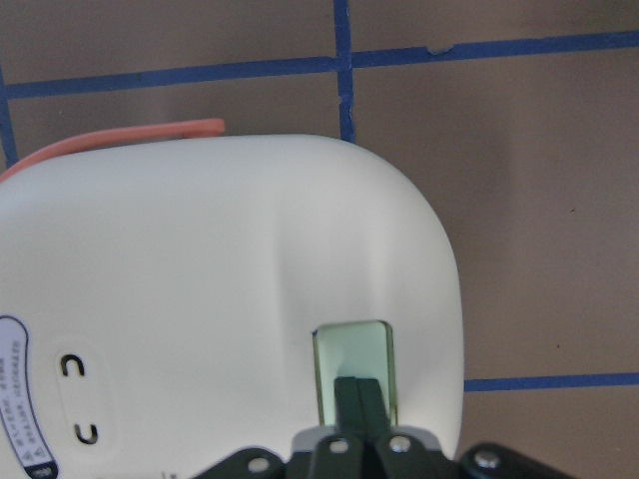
**The spot at column 444, row 420 from the spot at column 487, row 204, distance in mm?**
190mm

**700mm — is the spot at column 487, row 204 closer than that to the camera? (yes/no)**
yes

**Give an estimate of the distance between the spot at column 544, row 53 and the spot at column 287, row 376. Measure in mm.**
267mm

**Between the spot at column 439, row 337 and the spot at column 625, row 355, what's closest to the camera?**
the spot at column 439, row 337

**The spot at column 287, row 376 and the spot at column 539, row 350: which one is nearer to the camera?**
the spot at column 287, row 376

**How far would I have to move to get from the spot at column 625, row 355 to the spot at column 539, row 350 in a straight line in mm?**
63mm

**camera to the spot at column 544, row 53 distance pls
Measure in mm.**
297mm

